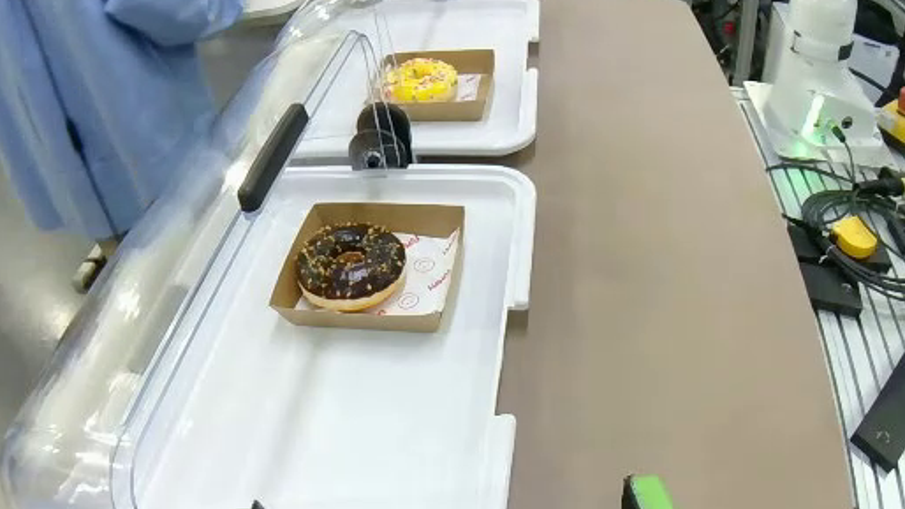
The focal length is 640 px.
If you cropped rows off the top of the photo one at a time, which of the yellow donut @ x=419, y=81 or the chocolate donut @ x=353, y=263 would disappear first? The yellow donut.
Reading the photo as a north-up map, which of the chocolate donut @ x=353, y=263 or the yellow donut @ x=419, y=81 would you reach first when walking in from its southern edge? The chocolate donut.
